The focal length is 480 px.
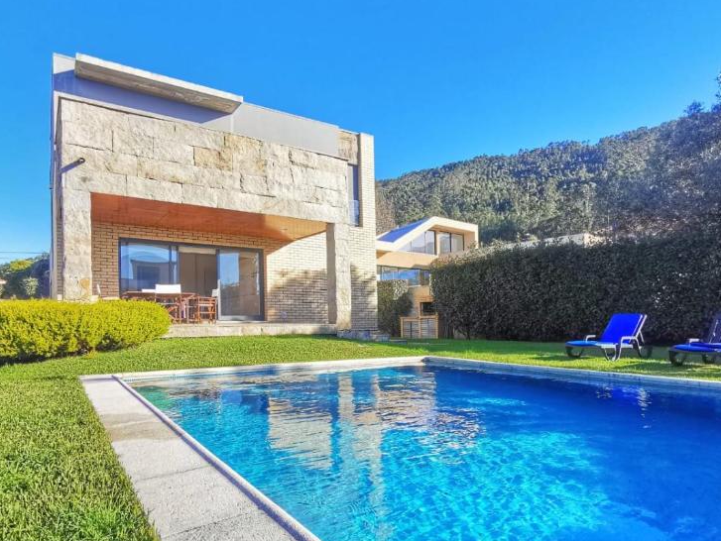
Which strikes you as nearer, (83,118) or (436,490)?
(436,490)

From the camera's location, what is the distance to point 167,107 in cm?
1375

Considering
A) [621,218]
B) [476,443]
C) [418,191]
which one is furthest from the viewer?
[418,191]

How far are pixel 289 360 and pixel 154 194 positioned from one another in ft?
16.8

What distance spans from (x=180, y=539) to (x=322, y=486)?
1477 millimetres

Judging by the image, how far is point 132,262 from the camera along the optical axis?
13.7m

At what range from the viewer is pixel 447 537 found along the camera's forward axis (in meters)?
2.51

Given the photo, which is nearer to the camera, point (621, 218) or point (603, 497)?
point (603, 497)

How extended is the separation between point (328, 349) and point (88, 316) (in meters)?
4.56

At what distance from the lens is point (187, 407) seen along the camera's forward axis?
5.72 meters

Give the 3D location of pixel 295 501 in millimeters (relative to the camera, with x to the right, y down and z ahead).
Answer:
(-409, 1454, 2941)

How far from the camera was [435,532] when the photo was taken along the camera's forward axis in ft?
8.41

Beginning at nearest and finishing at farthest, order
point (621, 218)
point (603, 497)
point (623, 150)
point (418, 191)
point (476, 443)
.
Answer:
point (603, 497), point (476, 443), point (621, 218), point (623, 150), point (418, 191)

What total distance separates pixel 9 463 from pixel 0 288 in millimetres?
51134

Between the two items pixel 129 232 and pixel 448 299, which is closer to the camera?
pixel 129 232

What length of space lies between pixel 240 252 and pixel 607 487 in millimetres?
13468

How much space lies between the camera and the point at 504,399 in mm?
6121

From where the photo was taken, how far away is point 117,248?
525 inches

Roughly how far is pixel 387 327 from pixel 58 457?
62.4ft

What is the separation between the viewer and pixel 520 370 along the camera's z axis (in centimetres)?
796

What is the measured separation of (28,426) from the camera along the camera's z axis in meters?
3.99

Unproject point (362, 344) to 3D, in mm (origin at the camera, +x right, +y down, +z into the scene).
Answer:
(53, 1787, 11401)

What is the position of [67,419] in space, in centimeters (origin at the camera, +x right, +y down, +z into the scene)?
(-256, 131, 421)
